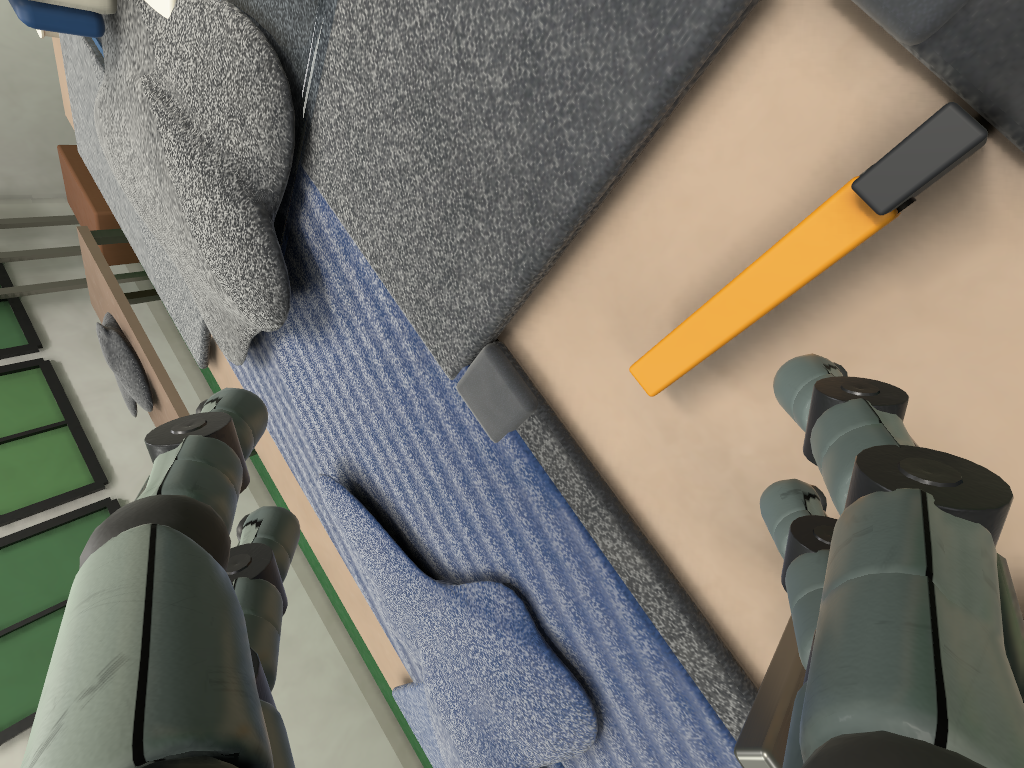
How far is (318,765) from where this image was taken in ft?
11.024

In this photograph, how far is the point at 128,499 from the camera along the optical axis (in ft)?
11.937

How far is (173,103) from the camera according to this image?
0.801 meters

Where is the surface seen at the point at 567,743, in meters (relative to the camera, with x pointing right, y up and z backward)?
(0.075, -0.489, -0.661)

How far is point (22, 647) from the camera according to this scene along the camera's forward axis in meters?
2.977

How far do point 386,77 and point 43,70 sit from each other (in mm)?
5252

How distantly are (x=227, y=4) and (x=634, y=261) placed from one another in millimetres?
693

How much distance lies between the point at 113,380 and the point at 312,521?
12.910 ft

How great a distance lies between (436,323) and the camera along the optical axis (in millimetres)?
612

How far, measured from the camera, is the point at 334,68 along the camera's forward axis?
0.593 m

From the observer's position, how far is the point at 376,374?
29.79 inches

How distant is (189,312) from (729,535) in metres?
1.382

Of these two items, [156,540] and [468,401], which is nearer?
[156,540]

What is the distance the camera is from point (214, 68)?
2.320 ft

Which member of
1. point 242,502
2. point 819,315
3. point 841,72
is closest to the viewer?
point 841,72

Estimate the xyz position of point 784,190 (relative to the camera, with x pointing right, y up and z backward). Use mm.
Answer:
(197, 140, -352)

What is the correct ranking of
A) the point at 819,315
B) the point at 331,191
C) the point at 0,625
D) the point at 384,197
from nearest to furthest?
the point at 819,315
the point at 384,197
the point at 331,191
the point at 0,625

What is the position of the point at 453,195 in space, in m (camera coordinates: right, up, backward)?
(-0.063, 0.203, -0.525)

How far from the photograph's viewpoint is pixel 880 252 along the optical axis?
0.326 metres

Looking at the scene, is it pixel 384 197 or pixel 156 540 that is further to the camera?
pixel 384 197

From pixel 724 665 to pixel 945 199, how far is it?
0.444 meters

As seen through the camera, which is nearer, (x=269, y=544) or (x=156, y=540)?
(x=156, y=540)

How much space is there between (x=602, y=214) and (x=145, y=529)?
0.445 metres
